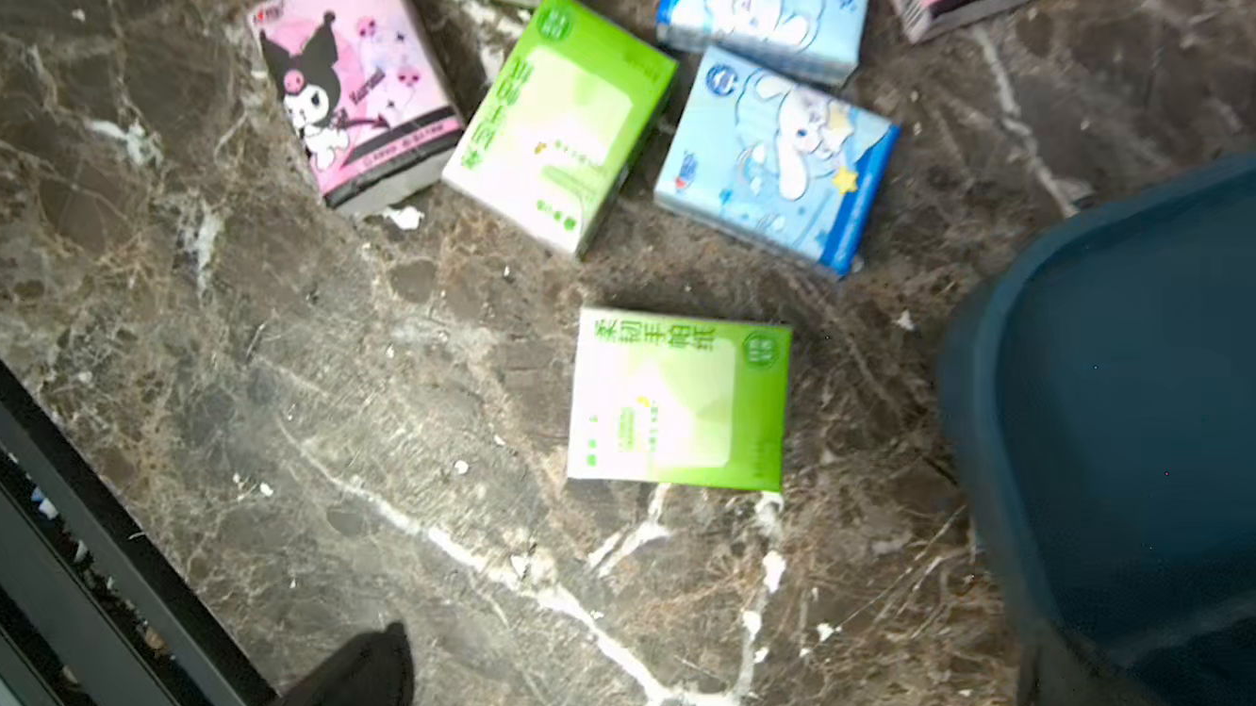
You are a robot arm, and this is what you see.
**Does the lone lime-green packet fit in 100 mm of space side to side?**
Yes

**depth from camera for the lone lime-green packet**
About 213 mm

